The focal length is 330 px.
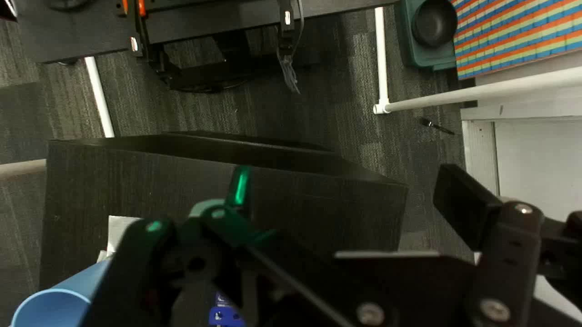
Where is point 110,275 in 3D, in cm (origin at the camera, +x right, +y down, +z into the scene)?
(-4.6, 2.8, 8.4)

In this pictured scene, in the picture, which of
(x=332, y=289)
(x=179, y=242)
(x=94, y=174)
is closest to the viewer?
(x=332, y=289)

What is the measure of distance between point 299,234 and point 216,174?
15.8 centimetres

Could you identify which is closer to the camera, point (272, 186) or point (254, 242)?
point (254, 242)

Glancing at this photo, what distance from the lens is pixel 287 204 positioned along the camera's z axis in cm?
51.4

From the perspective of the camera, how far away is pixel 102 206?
1.564ft

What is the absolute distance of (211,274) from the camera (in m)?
0.12

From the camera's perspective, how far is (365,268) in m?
0.09

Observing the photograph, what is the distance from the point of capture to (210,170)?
1.575ft

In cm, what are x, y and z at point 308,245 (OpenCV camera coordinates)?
(2.5, 12.5, 51.8)

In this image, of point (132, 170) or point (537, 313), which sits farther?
point (132, 170)

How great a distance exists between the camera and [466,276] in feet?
0.26

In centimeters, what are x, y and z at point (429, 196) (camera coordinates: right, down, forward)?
(67.8, 15.8, 164.8)

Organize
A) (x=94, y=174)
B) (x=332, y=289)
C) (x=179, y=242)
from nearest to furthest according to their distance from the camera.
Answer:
(x=332, y=289) → (x=179, y=242) → (x=94, y=174)

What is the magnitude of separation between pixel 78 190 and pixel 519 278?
533mm

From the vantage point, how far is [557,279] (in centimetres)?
11.5

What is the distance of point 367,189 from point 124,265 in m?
0.46

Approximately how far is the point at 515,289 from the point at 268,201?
1.469ft

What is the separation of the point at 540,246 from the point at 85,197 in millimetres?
525

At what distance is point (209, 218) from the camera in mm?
110

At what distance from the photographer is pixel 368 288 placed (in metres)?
0.07

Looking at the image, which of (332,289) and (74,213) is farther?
(74,213)
